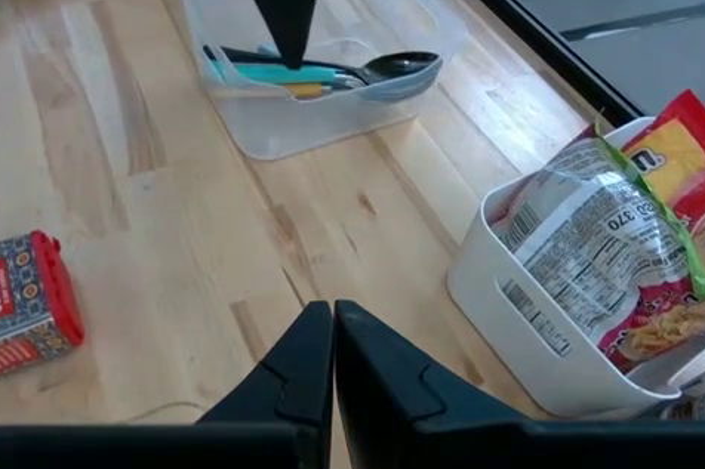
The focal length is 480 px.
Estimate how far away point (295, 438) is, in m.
0.04
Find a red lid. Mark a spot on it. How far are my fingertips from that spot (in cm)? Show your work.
Where the fingertips would meet: pixel (341, 327), depth: about 10.9 cm
Red lid: pixel (46, 246), depth: about 27.9 cm
Forward = object depth - fingertip depth = 27.9 - 10.9 = 17.0 cm
Right of the fingertips: about -15.5 cm
Down from the fingertips: about -1.8 cm
Total distance = sqrt(forward^2 + right^2 + down^2) = sqrt(17.0^2 + (-15.5)^2 + (-1.8)^2) = 23.1 cm
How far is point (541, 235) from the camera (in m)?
0.26
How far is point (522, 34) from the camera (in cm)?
52.5
